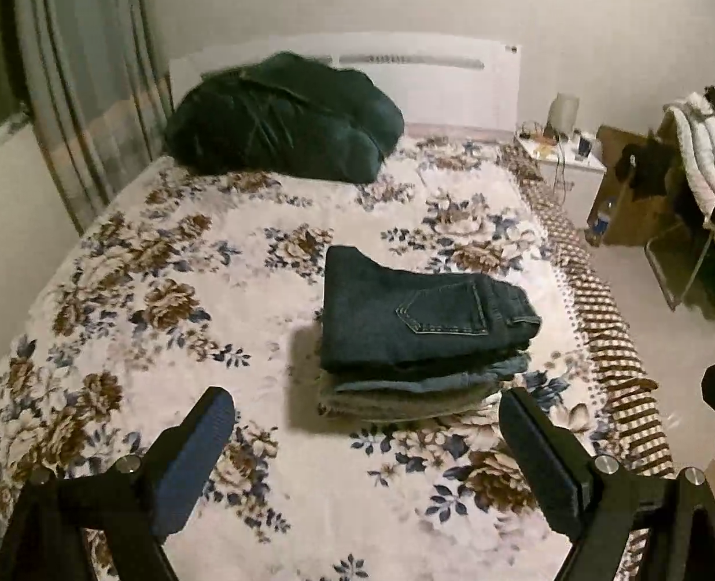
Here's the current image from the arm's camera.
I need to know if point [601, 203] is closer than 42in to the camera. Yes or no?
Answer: No
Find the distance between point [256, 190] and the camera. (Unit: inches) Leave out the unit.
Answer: 41.6
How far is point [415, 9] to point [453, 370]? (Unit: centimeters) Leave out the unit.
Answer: 151.8
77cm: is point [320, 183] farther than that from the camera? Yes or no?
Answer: Yes
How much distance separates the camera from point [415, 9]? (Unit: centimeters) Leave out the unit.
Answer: 118.4
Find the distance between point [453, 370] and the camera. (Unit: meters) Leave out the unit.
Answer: 0.474
